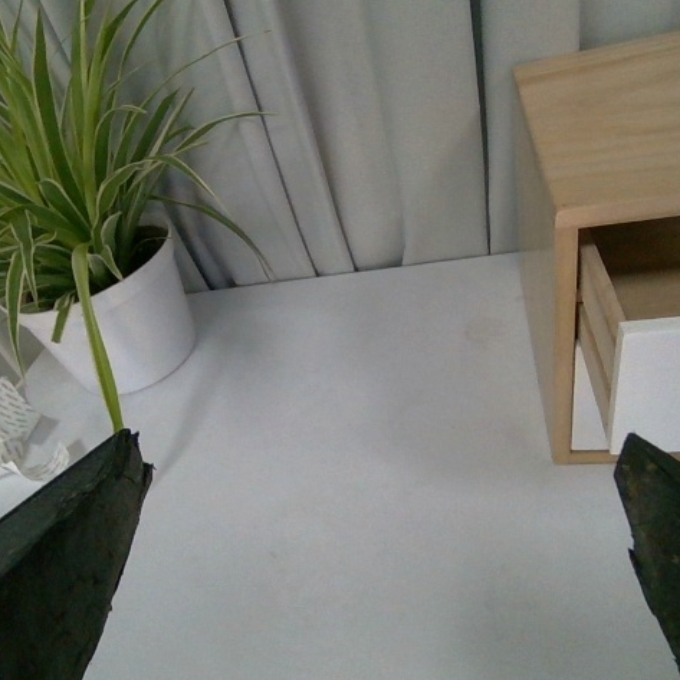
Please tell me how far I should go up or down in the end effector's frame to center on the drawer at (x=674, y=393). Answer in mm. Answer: Down by 78 mm.
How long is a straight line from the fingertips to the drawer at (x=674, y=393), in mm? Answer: 212 mm.
